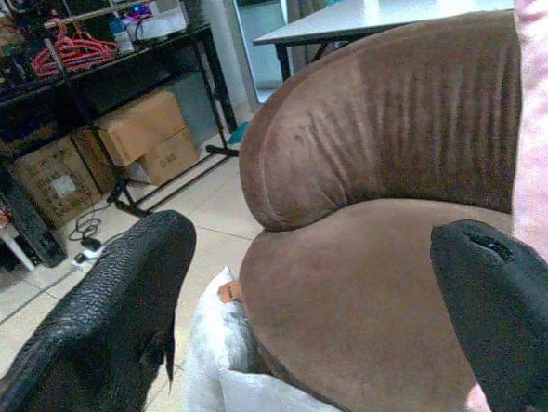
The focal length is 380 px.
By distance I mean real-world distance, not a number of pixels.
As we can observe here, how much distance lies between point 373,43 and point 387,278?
55.3 centimetres

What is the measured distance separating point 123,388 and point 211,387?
72.8 centimetres

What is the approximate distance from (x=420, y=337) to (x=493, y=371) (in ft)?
1.823

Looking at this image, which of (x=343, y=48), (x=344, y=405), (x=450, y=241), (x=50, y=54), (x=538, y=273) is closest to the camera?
(x=538, y=273)

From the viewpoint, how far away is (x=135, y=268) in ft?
0.231

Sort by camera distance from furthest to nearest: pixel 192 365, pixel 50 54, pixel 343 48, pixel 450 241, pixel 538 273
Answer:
pixel 50 54, pixel 343 48, pixel 192 365, pixel 450 241, pixel 538 273

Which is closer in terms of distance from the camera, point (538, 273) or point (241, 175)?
point (538, 273)

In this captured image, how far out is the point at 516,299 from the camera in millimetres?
67

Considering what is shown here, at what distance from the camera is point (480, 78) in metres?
0.752

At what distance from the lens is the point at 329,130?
0.874 meters

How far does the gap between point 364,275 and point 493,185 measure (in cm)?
35.3

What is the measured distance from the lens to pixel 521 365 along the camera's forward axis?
65mm

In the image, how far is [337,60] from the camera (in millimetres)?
896

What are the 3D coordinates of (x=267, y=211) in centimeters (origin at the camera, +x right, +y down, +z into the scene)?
(-1.5, 1.3, 88.5)

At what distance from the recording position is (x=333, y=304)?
0.662m

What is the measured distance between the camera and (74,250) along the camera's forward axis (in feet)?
5.956

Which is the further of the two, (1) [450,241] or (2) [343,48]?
(2) [343,48]

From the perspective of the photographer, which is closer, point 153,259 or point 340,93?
point 153,259

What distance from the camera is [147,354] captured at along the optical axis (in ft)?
0.240

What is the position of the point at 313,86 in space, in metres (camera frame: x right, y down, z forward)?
(0.092, -0.278, 0.876)

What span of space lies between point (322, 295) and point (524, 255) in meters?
0.633

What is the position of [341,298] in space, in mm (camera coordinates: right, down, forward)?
(119, 162, 668)

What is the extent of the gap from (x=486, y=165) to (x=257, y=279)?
53.1 centimetres
